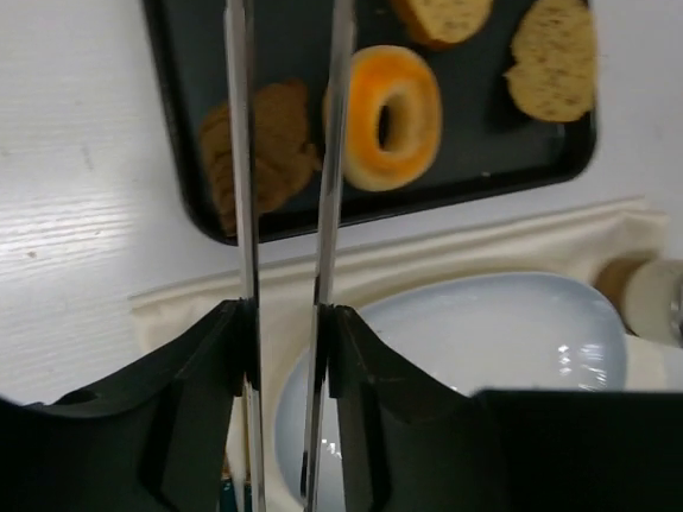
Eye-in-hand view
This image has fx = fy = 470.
Hand placement for shoving the orange doughnut toward the gripper: left or right side of it, from the camera's view?
Answer: Right
To slide the black tray located at (x=497, y=151) away from the centre of the photo, which side of it should I push, right or left?
Answer: Left
